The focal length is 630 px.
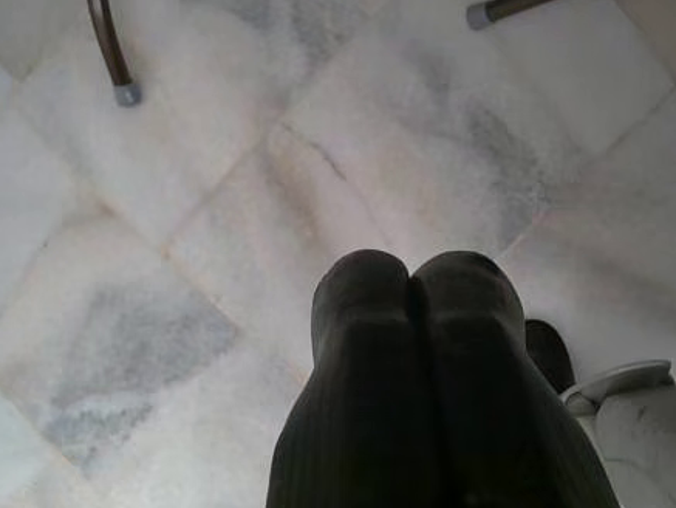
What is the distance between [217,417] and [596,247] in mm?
416

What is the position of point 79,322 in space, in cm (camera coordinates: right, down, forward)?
(-27.8, 7.4, 69.5)

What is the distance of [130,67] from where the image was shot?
27.51 inches

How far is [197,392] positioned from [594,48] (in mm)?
529

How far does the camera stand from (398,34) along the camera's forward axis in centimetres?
64.8

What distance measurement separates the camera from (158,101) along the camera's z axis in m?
0.69

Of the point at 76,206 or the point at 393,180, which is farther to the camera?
the point at 76,206

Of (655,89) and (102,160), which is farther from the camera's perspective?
(102,160)

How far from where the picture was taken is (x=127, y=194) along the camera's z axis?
2.267 feet

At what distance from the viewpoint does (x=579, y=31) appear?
616 mm

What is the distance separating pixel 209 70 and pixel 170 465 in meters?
0.42

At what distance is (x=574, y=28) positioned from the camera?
0.62 metres

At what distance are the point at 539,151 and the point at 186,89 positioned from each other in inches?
14.66

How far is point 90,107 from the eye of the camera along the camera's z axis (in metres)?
0.70

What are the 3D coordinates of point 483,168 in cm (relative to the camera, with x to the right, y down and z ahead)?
(14.3, -8.5, 62.4)

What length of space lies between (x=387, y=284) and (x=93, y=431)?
682mm

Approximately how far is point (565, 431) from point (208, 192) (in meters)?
0.64

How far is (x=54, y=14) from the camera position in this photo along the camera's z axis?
2.368 feet

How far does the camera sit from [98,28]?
62.7cm

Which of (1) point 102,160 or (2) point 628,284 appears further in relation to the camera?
(1) point 102,160

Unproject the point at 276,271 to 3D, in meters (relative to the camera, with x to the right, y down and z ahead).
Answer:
(-0.063, 0.018, 0.656)
